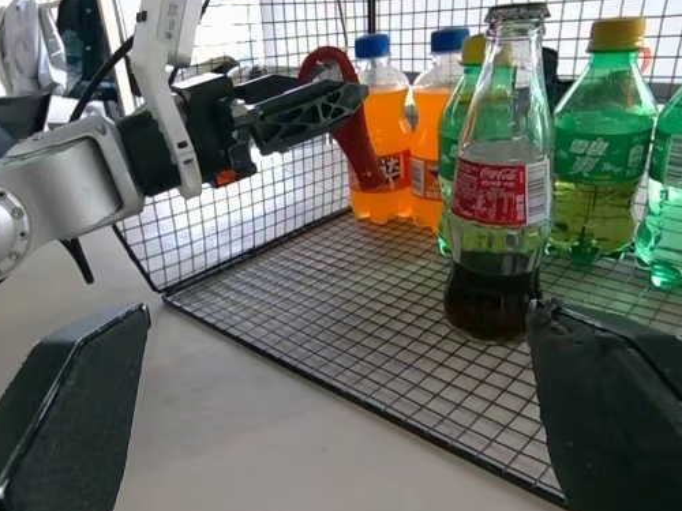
1. Between the bottle at pixel (502, 184) and the red handle at pixel (351, 136), how far is it? No need to be exact.
11 centimeters
2. I need the width of the bottle at pixel (502, 184). No need to be exact.
5 centimeters
3. From end to end, how long is the bottle at pixel (502, 184)? No need to be exact.
18 centimeters
